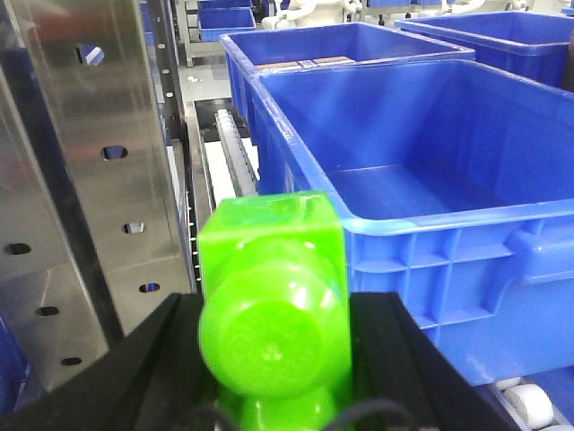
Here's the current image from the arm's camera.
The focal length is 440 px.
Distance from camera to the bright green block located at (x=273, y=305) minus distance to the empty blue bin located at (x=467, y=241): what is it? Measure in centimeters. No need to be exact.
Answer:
-18
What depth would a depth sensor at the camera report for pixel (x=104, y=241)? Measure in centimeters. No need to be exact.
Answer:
25
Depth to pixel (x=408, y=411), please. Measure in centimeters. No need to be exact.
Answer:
7
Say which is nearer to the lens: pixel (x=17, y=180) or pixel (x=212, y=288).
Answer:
pixel (x=212, y=288)
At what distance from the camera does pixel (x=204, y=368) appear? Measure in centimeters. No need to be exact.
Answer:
9
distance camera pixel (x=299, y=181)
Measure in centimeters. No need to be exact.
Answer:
31
